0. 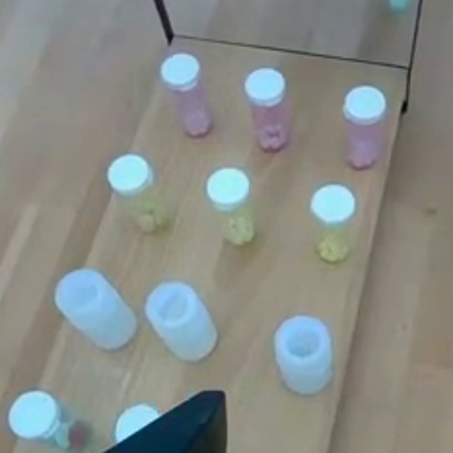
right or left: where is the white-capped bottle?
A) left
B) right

A

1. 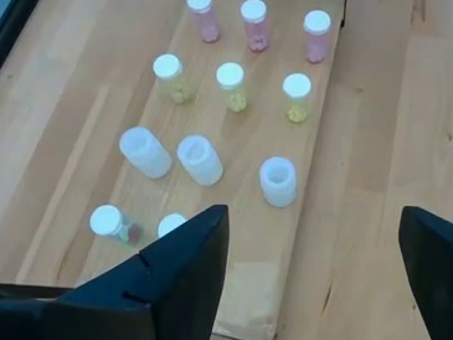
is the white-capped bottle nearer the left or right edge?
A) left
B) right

A

